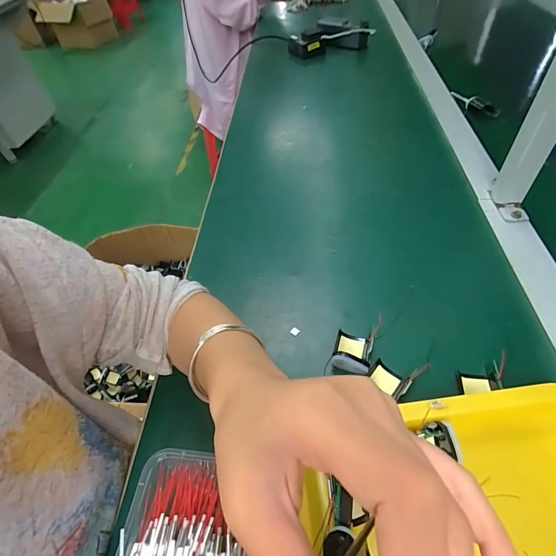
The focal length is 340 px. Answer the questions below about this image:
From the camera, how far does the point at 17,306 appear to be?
0.204 metres

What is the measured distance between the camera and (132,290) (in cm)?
26.9

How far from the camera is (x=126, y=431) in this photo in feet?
0.997

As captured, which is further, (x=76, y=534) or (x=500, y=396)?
(x=500, y=396)

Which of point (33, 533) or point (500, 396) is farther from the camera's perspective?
point (500, 396)

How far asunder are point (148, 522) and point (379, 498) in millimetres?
231

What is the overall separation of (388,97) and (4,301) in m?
0.657

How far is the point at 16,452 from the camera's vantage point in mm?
198

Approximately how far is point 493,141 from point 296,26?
2.349ft

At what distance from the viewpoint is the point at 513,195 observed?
1.477 feet

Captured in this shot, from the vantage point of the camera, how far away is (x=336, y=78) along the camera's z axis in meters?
0.735

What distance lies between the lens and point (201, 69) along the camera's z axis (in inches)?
45.59

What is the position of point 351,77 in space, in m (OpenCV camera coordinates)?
(0.154, -0.422, 0.714)

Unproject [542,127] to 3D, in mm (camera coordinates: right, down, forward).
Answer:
(305, -174, 391)

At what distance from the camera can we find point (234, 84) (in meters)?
1.111

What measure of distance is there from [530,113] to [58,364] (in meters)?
0.533

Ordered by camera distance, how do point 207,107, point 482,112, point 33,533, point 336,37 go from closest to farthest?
point 33,533 < point 482,112 < point 336,37 < point 207,107

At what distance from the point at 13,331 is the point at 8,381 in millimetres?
36

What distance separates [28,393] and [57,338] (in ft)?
0.113

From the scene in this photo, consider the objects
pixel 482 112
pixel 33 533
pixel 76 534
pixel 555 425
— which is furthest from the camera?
pixel 482 112

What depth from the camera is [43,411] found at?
0.684 feet

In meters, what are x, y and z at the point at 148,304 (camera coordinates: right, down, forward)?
(-0.105, 0.021, 0.275)

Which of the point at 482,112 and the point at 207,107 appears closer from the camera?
the point at 482,112
